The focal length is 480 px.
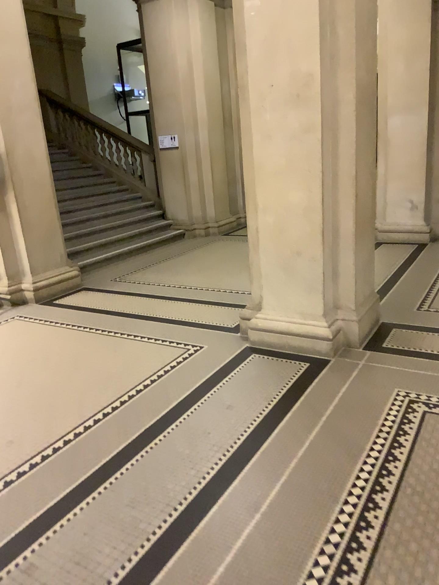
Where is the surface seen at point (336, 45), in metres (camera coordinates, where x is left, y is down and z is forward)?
(-0.78, -1.60, 3.22)

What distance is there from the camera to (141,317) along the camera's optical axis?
4805 millimetres

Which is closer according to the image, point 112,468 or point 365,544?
point 365,544

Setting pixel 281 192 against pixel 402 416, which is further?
pixel 281 192

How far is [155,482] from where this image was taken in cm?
242

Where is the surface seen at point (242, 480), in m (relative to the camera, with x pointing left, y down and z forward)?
(-0.12, 0.95, 2.38)

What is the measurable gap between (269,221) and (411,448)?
1.86 meters

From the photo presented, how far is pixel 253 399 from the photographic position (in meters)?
3.12

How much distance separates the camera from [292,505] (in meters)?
2.19

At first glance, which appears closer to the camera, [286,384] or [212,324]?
[286,384]

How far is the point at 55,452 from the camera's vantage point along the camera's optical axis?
273 centimetres

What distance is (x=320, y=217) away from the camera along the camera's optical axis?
3559 millimetres

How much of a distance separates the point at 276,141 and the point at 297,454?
2.12m

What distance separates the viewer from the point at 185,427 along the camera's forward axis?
288cm

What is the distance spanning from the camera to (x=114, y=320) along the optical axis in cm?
479

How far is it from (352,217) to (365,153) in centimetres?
50

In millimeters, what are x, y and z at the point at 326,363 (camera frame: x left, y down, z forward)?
(-789, 562, 3527)

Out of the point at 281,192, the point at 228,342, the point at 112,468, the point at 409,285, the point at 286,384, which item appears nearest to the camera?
the point at 112,468

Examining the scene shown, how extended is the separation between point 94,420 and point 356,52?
2.95 meters

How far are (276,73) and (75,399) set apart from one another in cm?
263

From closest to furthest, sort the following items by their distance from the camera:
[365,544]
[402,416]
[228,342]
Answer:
[365,544] < [402,416] < [228,342]

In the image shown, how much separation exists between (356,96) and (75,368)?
114 inches

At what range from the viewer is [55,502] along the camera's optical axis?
2.32 m
